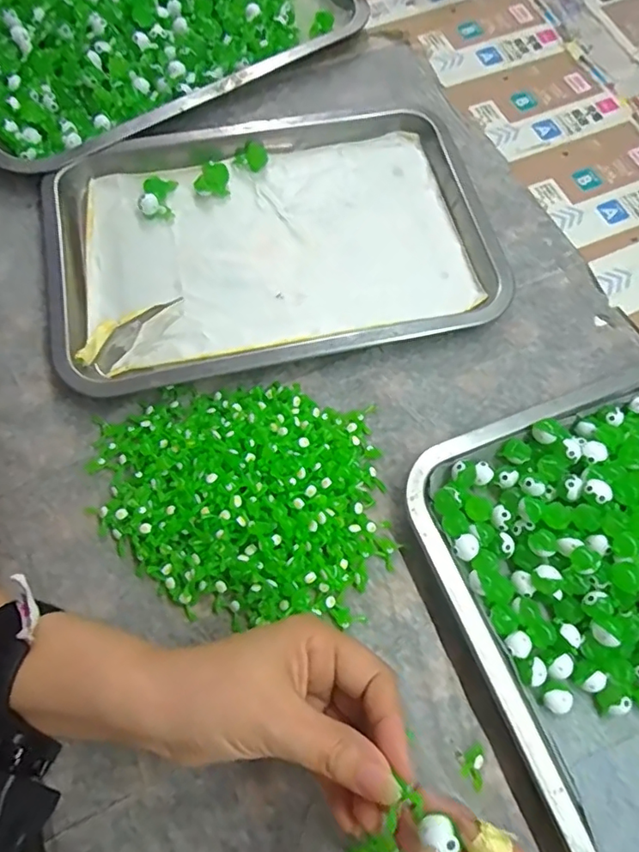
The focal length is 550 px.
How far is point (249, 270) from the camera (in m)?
0.388
